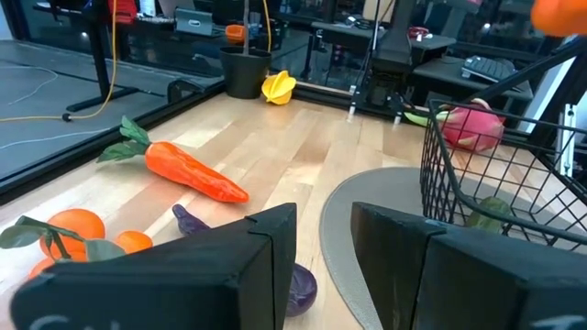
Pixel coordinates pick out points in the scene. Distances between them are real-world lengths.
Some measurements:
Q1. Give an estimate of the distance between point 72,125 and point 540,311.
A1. 289.9 centimeters

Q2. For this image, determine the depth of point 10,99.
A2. 255.8 centimeters

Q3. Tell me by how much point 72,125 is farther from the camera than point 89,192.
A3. 195.9 centimeters

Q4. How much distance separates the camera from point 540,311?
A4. 4.0 centimeters

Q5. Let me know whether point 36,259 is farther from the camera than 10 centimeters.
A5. yes

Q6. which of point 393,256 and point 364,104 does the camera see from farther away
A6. point 364,104

